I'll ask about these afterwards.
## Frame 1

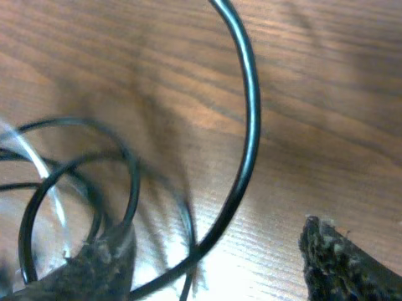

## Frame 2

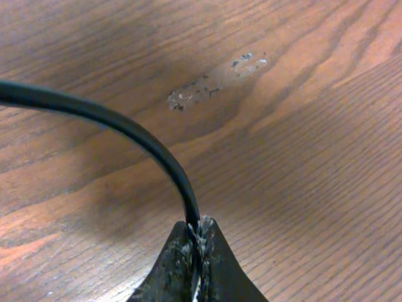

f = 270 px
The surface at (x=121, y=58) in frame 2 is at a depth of 19.2 centimetres.
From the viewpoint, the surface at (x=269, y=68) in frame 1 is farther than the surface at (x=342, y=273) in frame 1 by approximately 12.4 centimetres.
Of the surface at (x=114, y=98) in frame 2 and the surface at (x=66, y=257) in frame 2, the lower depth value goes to the surface at (x=66, y=257) in frame 2.
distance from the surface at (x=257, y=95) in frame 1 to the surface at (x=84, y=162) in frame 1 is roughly 14.0 centimetres
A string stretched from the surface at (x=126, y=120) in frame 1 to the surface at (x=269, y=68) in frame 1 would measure 11.4 centimetres.
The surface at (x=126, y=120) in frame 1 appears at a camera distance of 21.2 centimetres.
